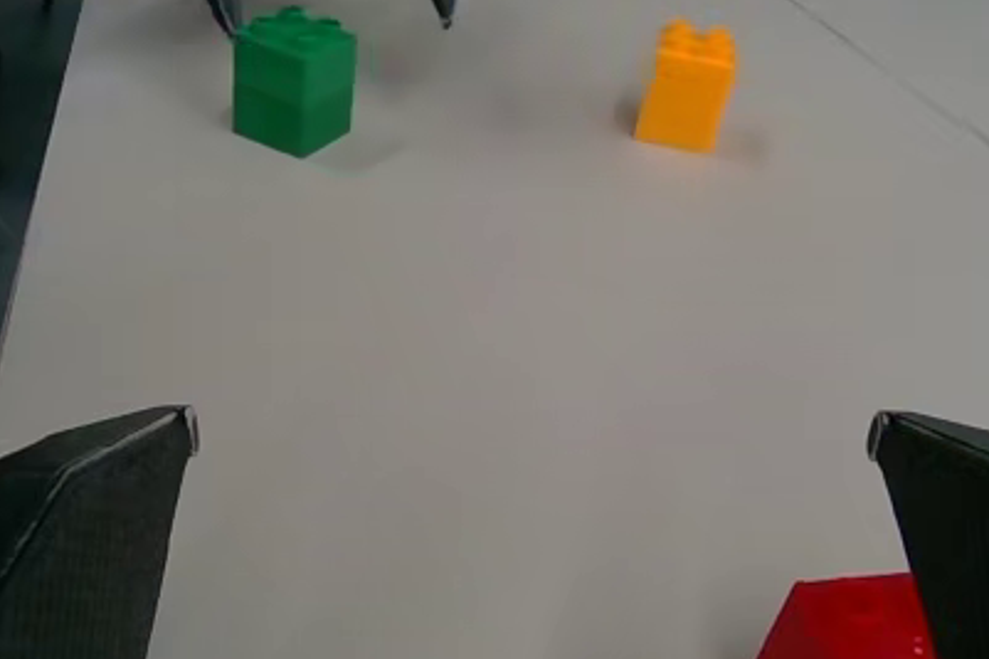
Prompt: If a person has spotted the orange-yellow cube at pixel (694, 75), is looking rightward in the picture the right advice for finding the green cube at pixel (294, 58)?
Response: No.

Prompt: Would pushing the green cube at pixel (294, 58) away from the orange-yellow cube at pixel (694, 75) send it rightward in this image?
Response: No.

